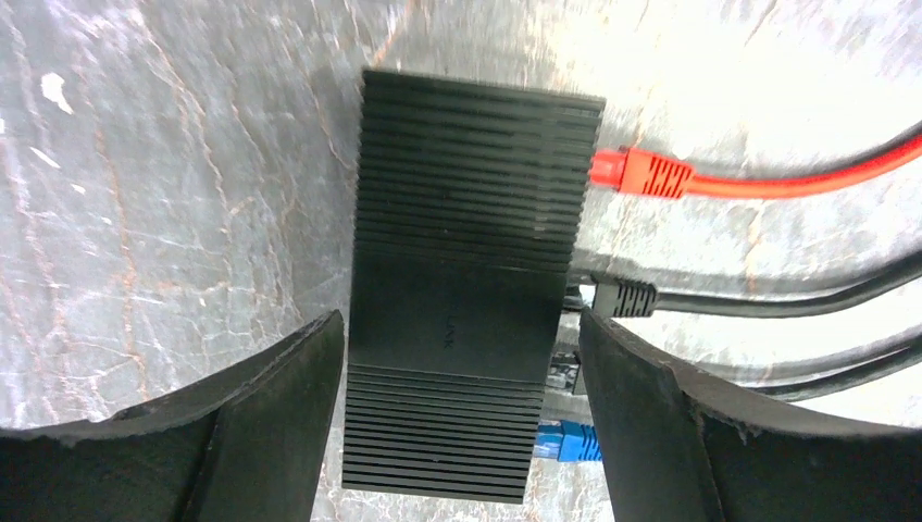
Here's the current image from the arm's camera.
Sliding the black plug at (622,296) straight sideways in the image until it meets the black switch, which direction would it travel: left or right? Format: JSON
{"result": "left"}
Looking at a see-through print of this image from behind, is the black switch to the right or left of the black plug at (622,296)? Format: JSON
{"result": "right"}
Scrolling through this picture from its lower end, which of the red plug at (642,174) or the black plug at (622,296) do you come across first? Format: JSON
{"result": "the black plug"}
